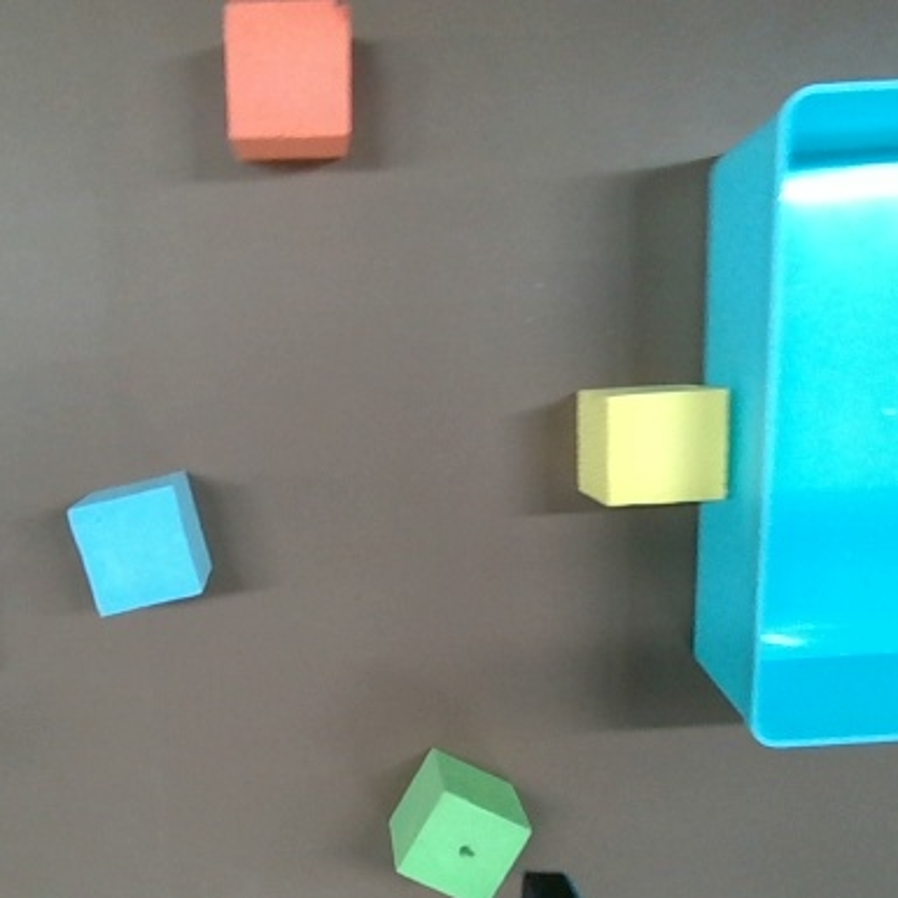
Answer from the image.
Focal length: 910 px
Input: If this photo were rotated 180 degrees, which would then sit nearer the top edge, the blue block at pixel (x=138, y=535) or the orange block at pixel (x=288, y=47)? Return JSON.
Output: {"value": "the blue block"}
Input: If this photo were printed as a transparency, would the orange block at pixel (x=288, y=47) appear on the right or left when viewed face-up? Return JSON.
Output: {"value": "left"}
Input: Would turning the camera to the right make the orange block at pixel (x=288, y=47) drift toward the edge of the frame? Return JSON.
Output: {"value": "yes"}
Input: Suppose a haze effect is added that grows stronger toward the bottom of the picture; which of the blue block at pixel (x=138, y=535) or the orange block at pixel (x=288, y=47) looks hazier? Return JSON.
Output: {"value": "the blue block"}
